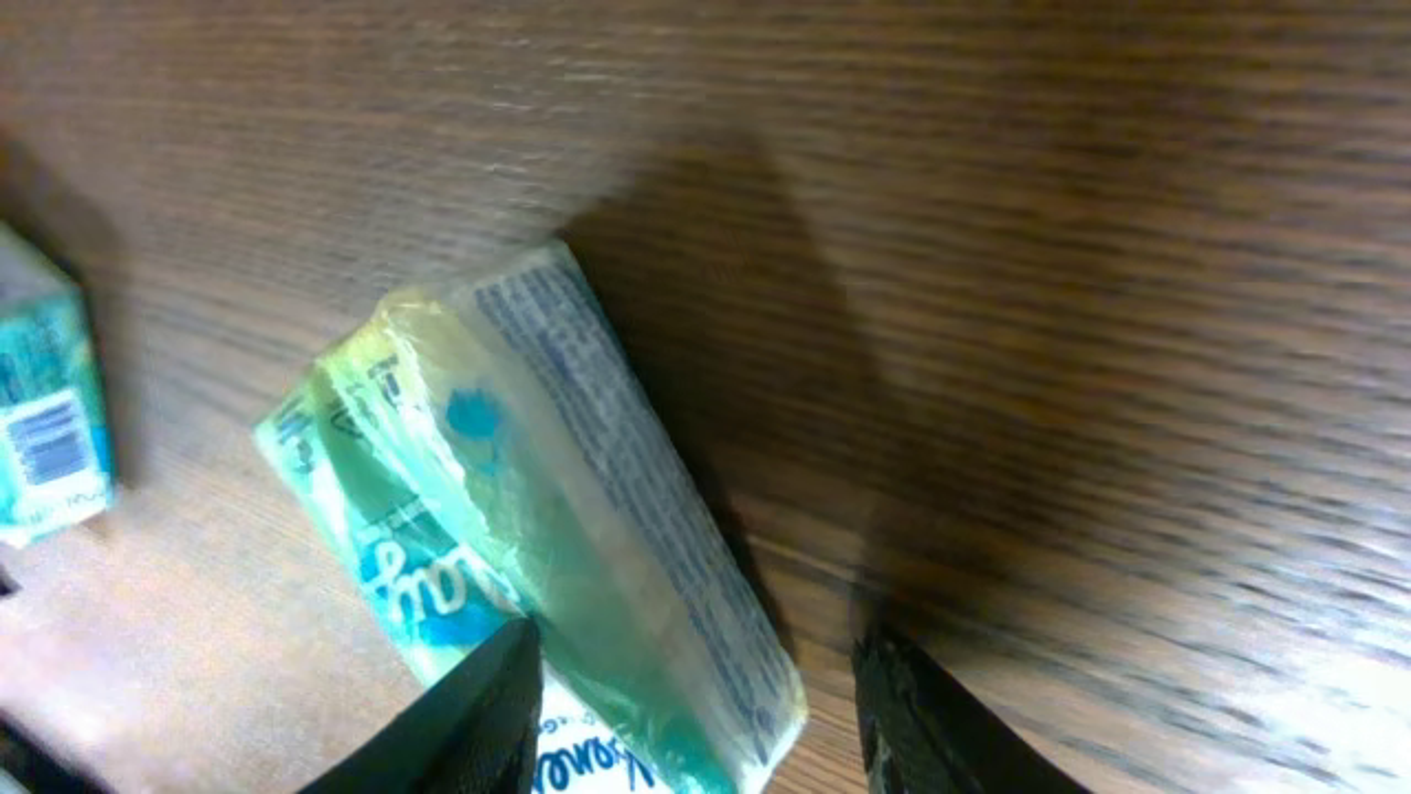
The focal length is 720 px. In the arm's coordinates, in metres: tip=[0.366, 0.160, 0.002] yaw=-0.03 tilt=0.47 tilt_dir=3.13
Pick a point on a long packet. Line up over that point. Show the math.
Long packet: at (464, 440)
Where the gripper would land: (697, 657)
Error right in the image: about -0.022 m
Error up in the image: about 0.034 m
Image right, in the arm's axes = (cos(yaw), sin(yaw)) = (cos(-0.03), sin(-0.03)) = (1.000, -0.030)
Image up, in the arm's axes = (-sin(yaw), cos(yaw)) = (0.030, 1.000)
Move = error right * image right + error up * image up = -0.022 * (1.000, -0.030) + 0.034 * (0.030, 1.000) = (-0.021, 0.035) m
Target = tip + move = (0.366, 0.160) + (-0.021, 0.035) = (0.345, 0.195) m
Length of the move = sqrt((-0.021)^2 + 0.035^2) = 0.041 m
Lined up before the move (within 0.02 m)? 0.041 >= 0.02, so no
